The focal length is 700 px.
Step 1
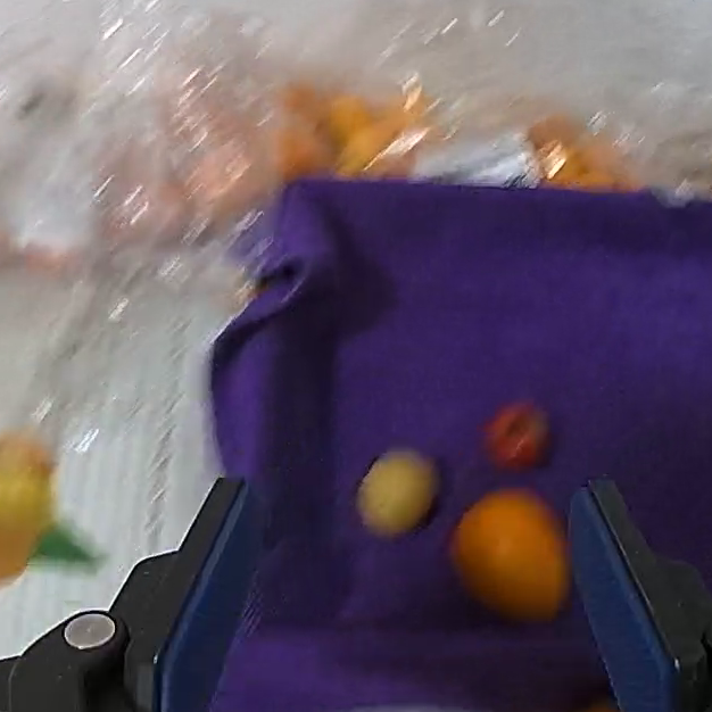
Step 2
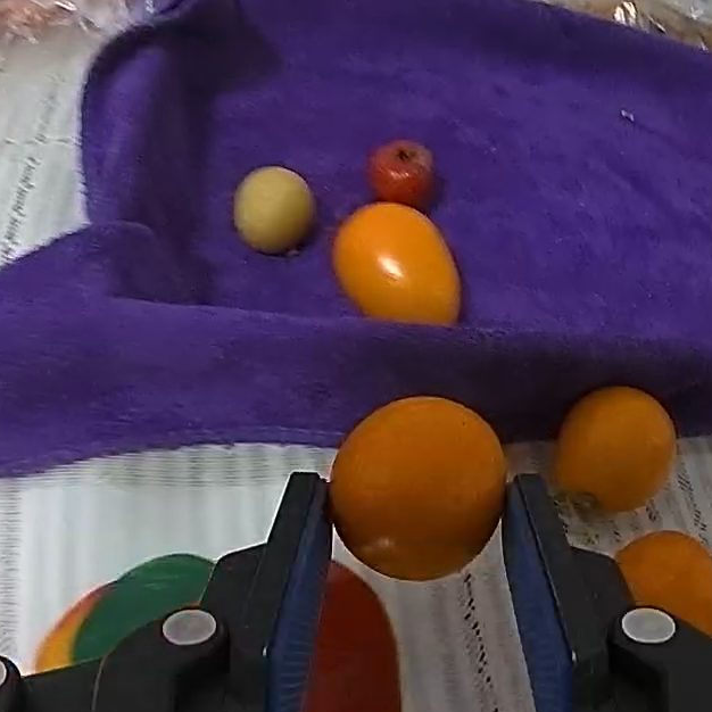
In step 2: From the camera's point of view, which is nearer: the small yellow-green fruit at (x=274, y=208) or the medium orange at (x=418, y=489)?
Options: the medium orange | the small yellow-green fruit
the medium orange
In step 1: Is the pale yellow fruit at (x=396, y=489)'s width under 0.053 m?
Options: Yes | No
Yes
